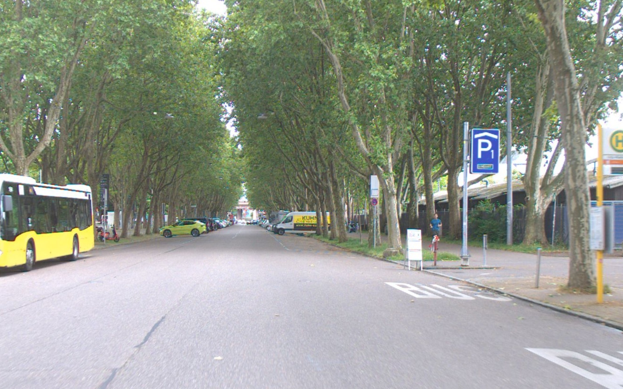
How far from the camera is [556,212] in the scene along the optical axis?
39.5 meters

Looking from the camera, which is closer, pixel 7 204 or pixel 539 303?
pixel 539 303

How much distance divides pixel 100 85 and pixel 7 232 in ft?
87.1

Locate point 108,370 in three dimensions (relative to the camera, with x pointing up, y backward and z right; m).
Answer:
(-1.73, -7.73, -2.10)

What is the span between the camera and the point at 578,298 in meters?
16.1

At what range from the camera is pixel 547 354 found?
944 centimetres

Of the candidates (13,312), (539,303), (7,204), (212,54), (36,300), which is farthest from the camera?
(212,54)

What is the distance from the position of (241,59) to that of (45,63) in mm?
15239

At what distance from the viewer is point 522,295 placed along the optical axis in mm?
17226

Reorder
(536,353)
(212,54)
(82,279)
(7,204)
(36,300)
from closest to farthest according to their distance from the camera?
1. (536,353)
2. (36,300)
3. (82,279)
4. (7,204)
5. (212,54)

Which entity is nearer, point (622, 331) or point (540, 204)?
point (622, 331)

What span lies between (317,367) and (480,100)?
43.9 metres

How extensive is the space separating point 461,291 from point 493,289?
1172mm

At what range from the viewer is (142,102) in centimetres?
5065

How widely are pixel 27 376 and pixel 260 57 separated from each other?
1501 inches

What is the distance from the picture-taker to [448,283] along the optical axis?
68.7 feet

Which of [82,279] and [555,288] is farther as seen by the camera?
[82,279]

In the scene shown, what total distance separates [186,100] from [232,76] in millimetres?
9676

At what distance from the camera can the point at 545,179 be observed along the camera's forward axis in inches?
1536

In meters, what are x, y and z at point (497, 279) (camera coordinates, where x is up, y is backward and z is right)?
(-2.28, -21.71, 5.21)

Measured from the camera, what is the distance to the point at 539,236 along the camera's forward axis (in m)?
39.4

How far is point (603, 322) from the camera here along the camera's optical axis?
13.1 meters

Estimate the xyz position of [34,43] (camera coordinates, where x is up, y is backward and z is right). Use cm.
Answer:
(629, -3290, -1208)
